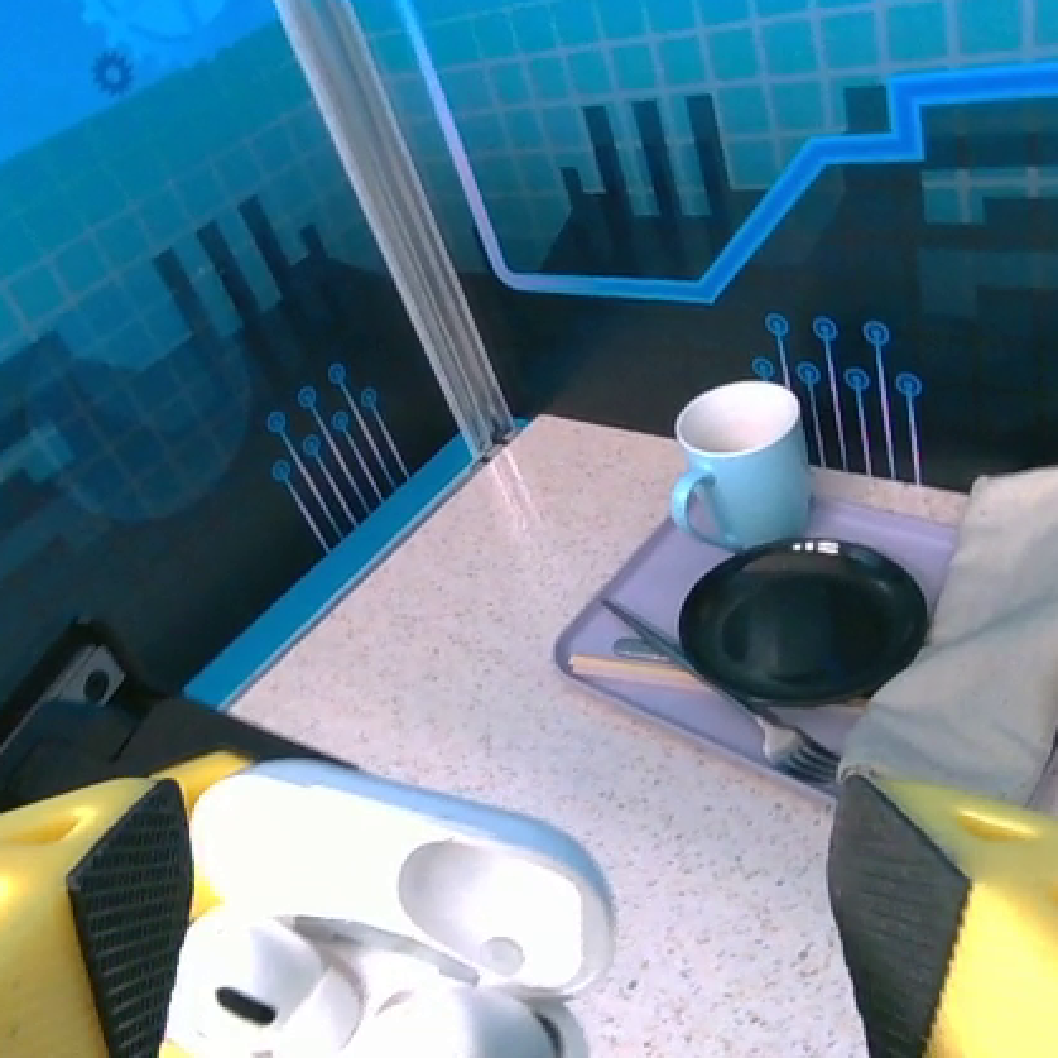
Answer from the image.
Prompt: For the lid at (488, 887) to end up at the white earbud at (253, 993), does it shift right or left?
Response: Left

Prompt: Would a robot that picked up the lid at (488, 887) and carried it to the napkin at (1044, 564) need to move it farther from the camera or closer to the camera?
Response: Farther

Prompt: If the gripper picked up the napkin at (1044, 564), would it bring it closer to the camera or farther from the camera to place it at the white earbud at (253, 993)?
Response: Closer

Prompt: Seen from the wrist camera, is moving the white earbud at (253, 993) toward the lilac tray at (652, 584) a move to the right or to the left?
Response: Right

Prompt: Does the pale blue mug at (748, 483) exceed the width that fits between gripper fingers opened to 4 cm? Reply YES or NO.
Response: YES

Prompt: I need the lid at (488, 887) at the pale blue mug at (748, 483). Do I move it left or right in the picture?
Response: Right

